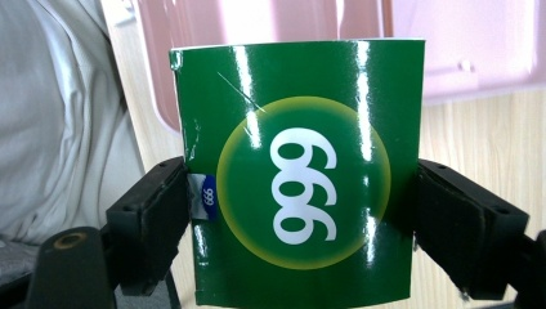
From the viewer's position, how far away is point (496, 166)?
34.1 cm

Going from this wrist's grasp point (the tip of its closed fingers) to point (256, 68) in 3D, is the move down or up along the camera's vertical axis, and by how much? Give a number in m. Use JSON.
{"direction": "up", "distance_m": 0.033}

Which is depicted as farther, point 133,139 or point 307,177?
point 133,139

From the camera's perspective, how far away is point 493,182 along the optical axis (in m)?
0.344

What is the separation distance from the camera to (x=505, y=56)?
31.9 cm

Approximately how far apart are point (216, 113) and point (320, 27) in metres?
0.260

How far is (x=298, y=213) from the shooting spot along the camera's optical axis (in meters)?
0.088

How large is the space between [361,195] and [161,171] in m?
0.062

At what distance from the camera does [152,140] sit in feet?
1.017

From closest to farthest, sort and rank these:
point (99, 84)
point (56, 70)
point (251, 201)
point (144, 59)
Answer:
1. point (251, 201)
2. point (144, 59)
3. point (56, 70)
4. point (99, 84)

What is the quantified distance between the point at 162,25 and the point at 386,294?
1.010 ft

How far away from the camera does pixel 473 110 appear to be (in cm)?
32.7

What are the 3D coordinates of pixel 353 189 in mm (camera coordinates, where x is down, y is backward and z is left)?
(11, -87, -25)

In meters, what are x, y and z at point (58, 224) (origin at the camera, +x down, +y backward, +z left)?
(0.095, -0.379, 0.291)

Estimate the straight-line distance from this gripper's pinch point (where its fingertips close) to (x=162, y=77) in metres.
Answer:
0.236

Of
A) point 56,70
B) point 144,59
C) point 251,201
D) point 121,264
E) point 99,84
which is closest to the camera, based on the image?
point 121,264

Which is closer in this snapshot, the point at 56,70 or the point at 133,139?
the point at 56,70

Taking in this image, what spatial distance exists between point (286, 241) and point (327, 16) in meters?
0.278

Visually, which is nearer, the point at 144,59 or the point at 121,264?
the point at 121,264

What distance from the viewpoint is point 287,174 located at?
0.086 metres

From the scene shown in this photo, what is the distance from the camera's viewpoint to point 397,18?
0.305 metres

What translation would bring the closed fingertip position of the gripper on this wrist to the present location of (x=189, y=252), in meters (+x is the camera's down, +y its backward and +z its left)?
(0.108, -0.218, 0.106)

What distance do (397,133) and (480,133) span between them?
32.7 centimetres

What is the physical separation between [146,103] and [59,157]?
0.523 feet

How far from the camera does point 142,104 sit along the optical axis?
0.994 ft

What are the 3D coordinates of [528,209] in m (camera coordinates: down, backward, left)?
(0.069, -0.354, -0.327)

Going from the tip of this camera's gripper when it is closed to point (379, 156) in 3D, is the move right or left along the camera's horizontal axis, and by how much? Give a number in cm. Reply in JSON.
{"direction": "right", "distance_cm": 2.4}
